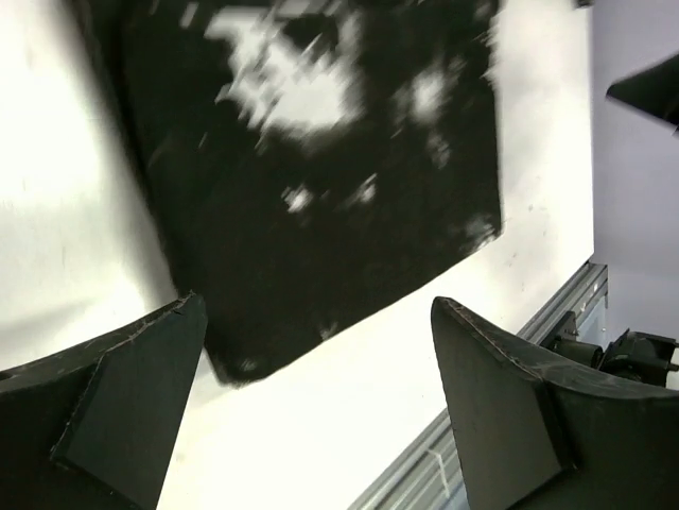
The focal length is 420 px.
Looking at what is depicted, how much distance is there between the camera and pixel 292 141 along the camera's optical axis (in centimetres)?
23.2

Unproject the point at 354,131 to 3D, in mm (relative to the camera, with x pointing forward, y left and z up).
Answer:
(265, -15, 81)

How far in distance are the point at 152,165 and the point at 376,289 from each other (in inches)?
6.68

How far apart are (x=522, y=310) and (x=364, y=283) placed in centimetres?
36.0

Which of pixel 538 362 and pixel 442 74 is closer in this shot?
pixel 538 362

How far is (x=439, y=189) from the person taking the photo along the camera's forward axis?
0.35 metres

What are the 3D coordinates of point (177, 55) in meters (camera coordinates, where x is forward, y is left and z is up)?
(0.183, 0.068, 0.090)

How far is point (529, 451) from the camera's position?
0.07m

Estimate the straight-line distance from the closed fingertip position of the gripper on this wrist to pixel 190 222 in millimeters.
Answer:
90

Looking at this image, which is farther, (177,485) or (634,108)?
(634,108)

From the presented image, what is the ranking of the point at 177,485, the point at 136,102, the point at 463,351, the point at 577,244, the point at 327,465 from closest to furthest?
the point at 463,351
the point at 136,102
the point at 177,485
the point at 327,465
the point at 577,244

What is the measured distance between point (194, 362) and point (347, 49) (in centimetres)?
20.6

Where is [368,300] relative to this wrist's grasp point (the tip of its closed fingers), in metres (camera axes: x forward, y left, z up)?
(0.141, -0.031, -0.012)

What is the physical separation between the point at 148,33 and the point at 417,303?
0.966 ft

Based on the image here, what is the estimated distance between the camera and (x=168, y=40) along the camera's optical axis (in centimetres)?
17.9

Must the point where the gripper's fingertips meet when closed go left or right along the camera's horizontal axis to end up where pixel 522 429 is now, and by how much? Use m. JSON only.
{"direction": "right", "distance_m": 0.042}

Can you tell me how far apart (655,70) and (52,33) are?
44.9cm

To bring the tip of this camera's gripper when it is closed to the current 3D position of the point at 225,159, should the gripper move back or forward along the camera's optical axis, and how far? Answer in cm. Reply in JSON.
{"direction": "forward", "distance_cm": 5.9}

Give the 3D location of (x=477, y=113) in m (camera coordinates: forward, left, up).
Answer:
(0.388, -0.137, 0.136)

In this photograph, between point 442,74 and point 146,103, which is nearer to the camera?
point 146,103

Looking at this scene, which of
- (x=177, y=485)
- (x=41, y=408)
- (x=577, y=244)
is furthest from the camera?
(x=577, y=244)

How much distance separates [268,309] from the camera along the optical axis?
0.23 m

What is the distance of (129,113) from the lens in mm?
181

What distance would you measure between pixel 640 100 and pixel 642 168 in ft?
1.36

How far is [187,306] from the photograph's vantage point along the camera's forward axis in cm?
13.4

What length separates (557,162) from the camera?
0.60 m

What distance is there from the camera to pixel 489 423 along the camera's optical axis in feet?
0.31
